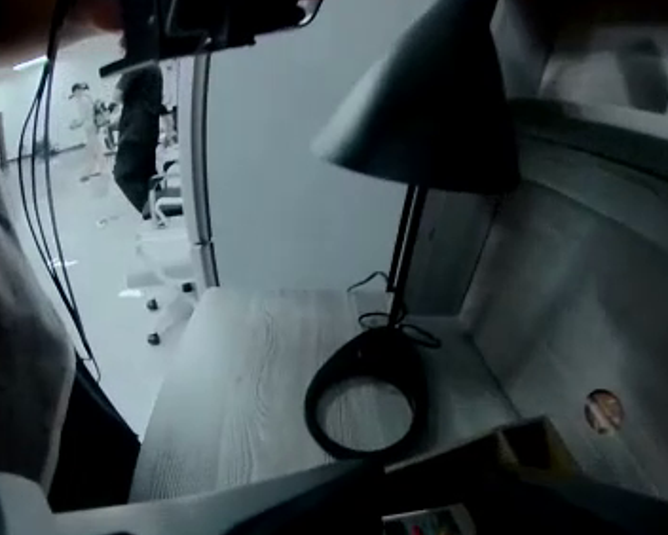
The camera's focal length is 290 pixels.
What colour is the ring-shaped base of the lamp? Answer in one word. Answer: Black
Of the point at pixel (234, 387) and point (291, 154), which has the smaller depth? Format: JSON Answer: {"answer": "point at pixel (234, 387)"}
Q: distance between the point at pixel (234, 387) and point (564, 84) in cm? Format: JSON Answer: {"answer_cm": 56.3}
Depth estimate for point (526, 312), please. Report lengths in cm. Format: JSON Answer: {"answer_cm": 31.5}
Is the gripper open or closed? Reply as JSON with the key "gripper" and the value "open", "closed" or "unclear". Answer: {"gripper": "unclear"}
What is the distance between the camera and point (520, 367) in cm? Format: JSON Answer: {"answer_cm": 31.1}
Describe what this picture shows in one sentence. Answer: A desk lamp with a cone-shaped shade and a ring-shaped base stands on a wood-grain surface beside a partition, with a bright room containing a wheeled chair visible to the left.
